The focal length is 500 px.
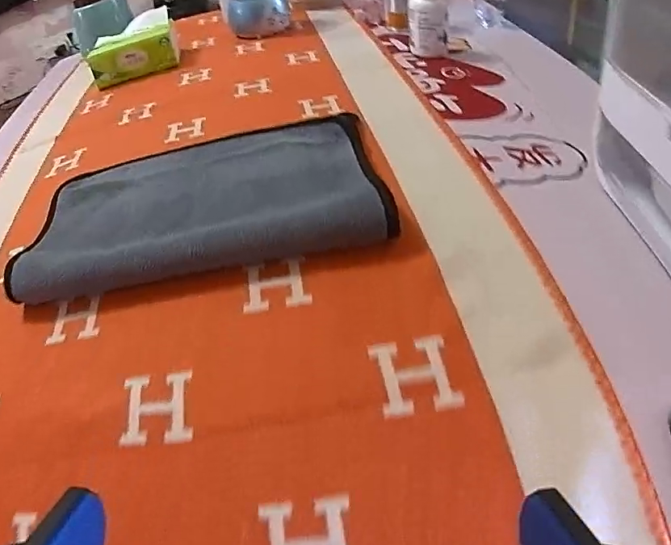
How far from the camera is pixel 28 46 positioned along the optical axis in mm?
1886

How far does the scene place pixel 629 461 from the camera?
21.3cm

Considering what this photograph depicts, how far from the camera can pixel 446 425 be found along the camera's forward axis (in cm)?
24.2

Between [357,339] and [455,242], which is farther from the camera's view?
[455,242]

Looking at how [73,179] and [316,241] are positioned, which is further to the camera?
[73,179]

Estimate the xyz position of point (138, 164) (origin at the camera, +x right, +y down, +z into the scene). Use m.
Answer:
(-0.192, -0.112, 0.454)

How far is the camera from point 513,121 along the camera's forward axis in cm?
47.5

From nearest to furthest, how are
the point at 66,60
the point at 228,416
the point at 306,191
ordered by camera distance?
the point at 228,416, the point at 306,191, the point at 66,60

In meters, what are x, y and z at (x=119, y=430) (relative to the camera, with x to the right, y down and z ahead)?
(-0.124, 0.088, 0.254)

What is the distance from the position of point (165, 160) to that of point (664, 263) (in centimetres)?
44.1

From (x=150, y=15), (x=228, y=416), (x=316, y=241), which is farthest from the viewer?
(x=150, y=15)

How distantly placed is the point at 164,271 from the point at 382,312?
15.1cm

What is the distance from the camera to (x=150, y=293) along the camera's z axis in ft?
1.089

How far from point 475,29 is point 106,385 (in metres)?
0.744

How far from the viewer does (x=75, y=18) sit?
0.730 m

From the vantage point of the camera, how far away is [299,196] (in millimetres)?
362

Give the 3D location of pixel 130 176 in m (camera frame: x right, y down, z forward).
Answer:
(-0.193, -0.097, 0.438)

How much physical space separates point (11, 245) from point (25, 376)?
0.184 metres

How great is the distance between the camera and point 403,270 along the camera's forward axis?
1.070ft

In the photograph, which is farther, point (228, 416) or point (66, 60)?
point (66, 60)

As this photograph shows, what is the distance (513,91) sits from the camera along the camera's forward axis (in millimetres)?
531

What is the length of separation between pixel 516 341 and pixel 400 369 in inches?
2.85

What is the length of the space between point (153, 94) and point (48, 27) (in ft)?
6.268
